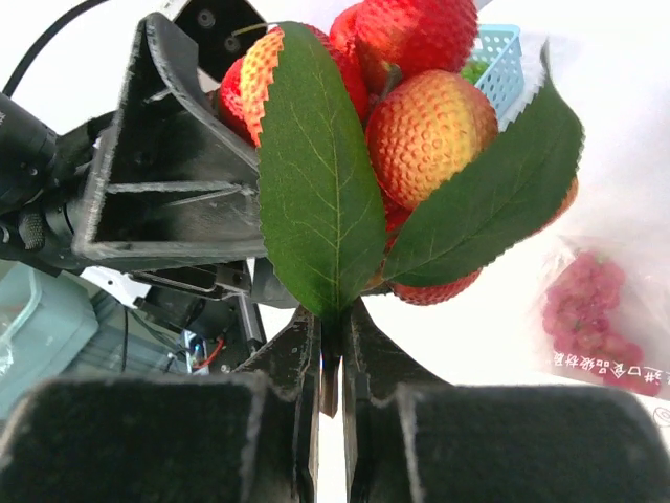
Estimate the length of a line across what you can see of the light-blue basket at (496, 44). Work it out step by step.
True span ≈ 11.6 cm
Edge pixels: (493, 25), (501, 118)
Span in pixels = √((501 − 493)² + (118 − 25)²) = 93 px
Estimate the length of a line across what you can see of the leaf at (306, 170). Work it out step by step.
True span ≈ 2.8 cm
Edge pixels: (260, 172), (371, 168)
Span in pixels = √((371 − 260)² + (172 − 168)²) = 111 px
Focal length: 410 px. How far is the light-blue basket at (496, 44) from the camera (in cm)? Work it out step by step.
Distance = focal length × true span ÷ span in pixels = 410 × 11.6 ÷ 93 = 51.1 cm
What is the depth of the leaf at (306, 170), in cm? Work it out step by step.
Distance = focal length × true span ÷ span in pixels = 410 × 2.8 ÷ 111 = 10.3 cm
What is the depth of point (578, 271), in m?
0.395
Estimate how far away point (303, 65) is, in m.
0.097
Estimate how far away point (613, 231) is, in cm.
39.9
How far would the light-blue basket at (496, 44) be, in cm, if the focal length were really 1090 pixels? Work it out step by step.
Distance = focal length × true span ÷ span in pixels = 1090 × 11.6 ÷ 93 = 136.0 cm
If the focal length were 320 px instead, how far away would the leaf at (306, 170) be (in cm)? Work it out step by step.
Distance = focal length × true span ÷ span in pixels = 320 × 2.8 ÷ 111 = 8.1 cm
